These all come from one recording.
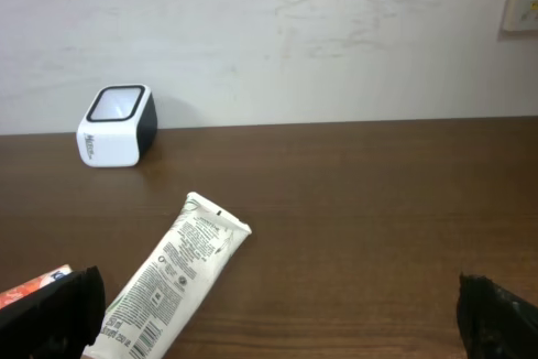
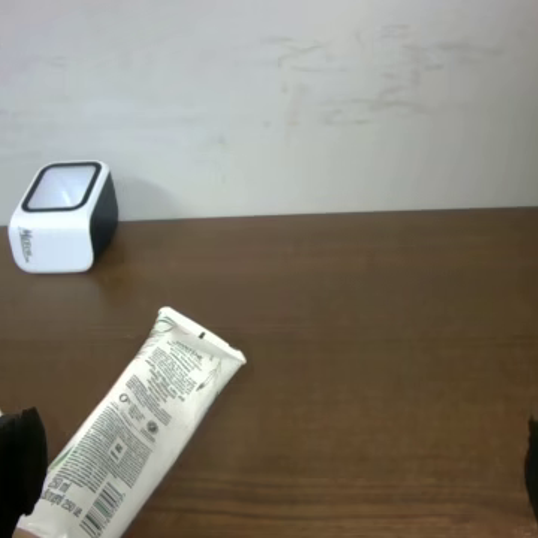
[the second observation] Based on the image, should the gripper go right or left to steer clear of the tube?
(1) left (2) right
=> (2) right
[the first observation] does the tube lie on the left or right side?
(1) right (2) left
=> (2) left
